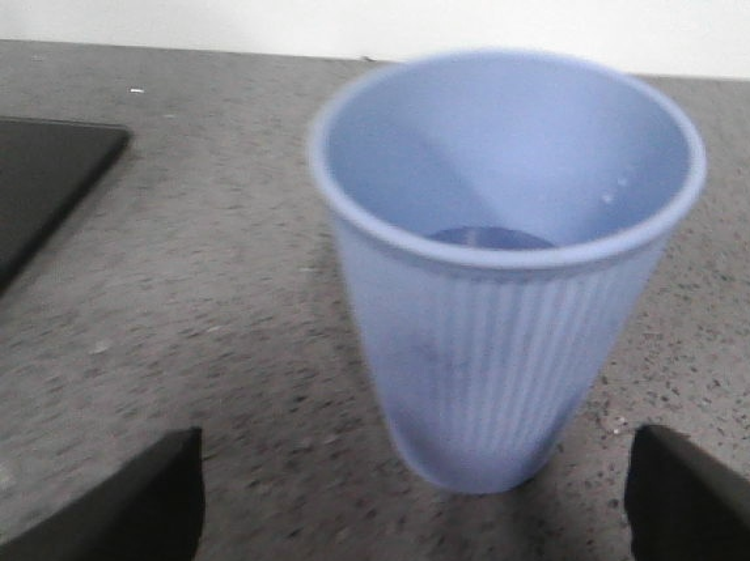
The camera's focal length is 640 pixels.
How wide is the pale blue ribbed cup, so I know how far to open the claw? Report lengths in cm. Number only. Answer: 7.7
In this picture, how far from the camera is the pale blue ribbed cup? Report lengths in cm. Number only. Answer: 18.6
